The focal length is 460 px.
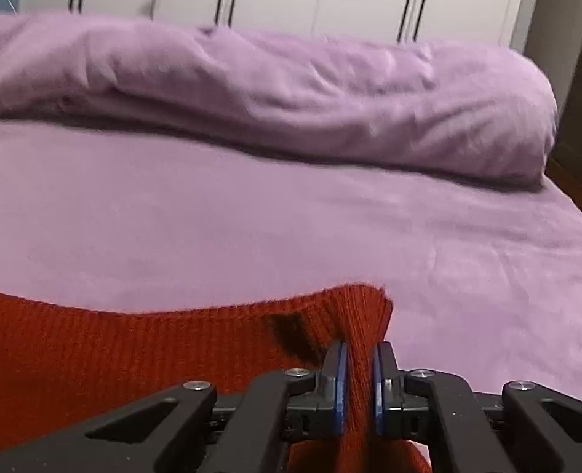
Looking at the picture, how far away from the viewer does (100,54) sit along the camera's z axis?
2.057 ft

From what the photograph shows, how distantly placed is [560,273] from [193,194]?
39.1 cm

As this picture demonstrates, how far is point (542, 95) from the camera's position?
0.609 m

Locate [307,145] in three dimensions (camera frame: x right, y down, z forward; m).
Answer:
(0.022, -0.125, 0.623)

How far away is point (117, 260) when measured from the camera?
0.353m

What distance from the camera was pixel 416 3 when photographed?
66.25 inches

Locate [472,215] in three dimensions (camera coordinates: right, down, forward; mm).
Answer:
(215, -26, 516)

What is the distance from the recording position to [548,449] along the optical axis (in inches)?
2.29

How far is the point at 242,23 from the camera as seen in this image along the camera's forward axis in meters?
1.837

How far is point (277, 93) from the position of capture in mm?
613

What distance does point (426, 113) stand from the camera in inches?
24.03

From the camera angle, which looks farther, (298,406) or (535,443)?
(298,406)

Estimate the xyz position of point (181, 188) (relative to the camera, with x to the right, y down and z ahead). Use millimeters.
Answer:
(-121, -52, 493)

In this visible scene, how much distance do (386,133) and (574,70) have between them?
3.371 meters

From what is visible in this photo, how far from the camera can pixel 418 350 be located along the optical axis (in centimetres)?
29.1

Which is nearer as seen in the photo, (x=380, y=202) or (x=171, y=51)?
(x=380, y=202)

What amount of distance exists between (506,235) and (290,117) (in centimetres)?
32.2

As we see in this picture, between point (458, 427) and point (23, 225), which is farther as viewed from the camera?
point (23, 225)

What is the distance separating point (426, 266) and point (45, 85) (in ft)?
2.093

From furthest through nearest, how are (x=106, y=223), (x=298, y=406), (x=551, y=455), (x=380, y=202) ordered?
(x=380, y=202) > (x=106, y=223) > (x=298, y=406) > (x=551, y=455)

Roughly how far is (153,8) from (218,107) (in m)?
1.589

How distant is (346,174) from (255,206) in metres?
0.168

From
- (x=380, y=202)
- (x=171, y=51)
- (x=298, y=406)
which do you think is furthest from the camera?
(x=171, y=51)
